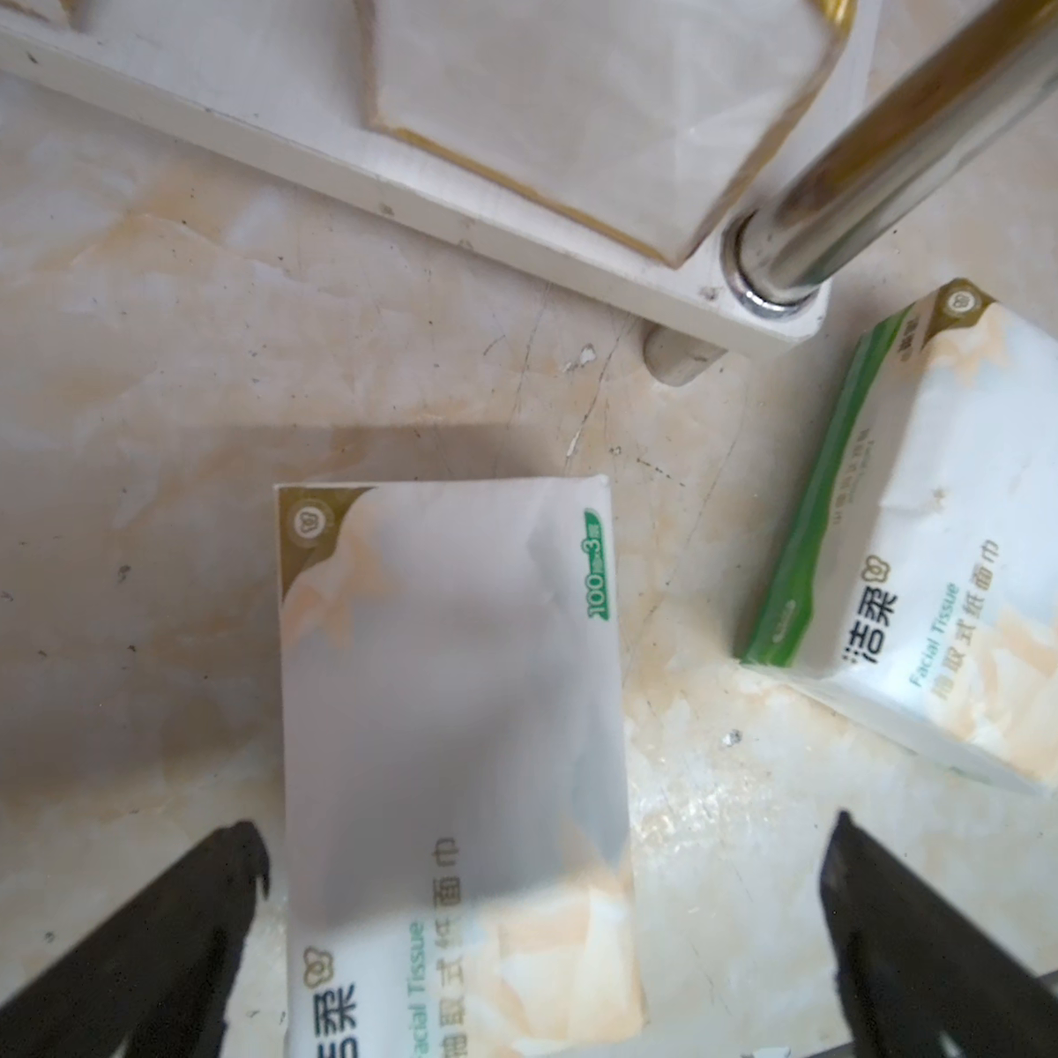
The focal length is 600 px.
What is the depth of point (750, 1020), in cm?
20.7
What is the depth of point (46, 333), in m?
0.184
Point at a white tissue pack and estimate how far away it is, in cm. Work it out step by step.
Pixel: (462, 905)
Endpoints: (285, 774), (623, 765)
Span in pixels = √((623 - 285)² + (774 - 765)²) = 338 px
Physical span ≈ 8.0 cm
Distance from the camera = focal length × physical span / span in pixels = 600 × 8.0 / 338 = 14.2 cm
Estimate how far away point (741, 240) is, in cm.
15.8
